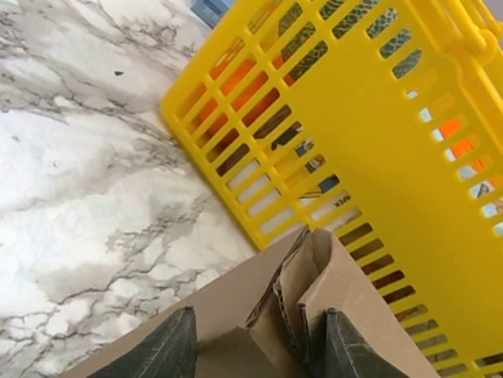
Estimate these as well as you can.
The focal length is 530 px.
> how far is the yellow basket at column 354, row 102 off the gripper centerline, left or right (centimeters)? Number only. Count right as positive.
5.7
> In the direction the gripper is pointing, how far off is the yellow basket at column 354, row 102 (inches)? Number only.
9.4
